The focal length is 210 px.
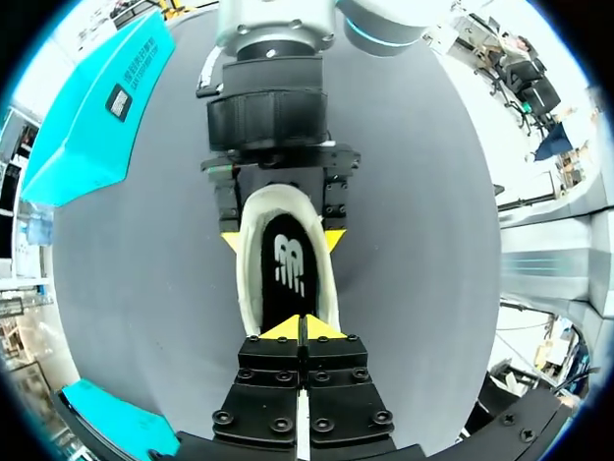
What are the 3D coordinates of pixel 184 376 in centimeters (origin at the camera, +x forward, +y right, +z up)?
(20.4, -17.7, -21.0)

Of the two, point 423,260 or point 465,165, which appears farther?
point 465,165

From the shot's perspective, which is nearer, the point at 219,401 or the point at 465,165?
the point at 219,401

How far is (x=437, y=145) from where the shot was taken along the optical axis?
0.275 metres

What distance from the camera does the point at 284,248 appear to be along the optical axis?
0.198m

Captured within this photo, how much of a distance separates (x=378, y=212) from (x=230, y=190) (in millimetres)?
177

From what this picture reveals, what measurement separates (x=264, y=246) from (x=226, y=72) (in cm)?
15.6

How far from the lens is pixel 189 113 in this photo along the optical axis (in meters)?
0.247

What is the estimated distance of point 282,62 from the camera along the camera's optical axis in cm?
10.1

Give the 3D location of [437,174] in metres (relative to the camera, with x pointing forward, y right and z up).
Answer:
(0.268, 0.202, 0.088)

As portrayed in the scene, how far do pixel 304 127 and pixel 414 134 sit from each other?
0.884 feet

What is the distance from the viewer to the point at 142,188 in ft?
0.753

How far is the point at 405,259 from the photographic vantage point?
249 millimetres

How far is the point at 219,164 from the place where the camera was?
16.4 centimetres

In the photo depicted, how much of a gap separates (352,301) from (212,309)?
0.561 feet

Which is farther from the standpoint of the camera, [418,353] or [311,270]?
[418,353]

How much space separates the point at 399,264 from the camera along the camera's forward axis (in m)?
0.247

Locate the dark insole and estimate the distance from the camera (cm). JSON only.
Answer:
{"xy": [289, 271], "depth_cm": 19.8}
